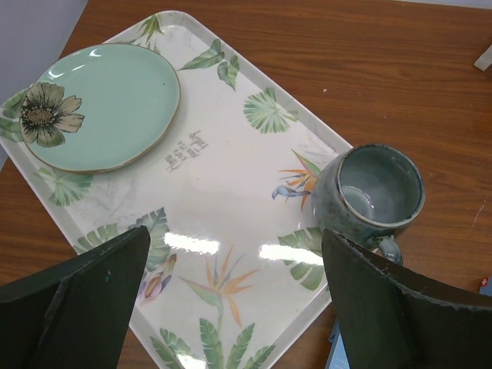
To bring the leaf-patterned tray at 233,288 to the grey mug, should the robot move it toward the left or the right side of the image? right
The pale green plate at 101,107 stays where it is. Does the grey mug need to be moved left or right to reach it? left
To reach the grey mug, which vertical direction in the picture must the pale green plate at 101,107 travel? down
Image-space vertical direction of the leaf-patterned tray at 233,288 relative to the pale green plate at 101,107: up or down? down
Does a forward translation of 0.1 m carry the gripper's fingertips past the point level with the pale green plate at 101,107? no
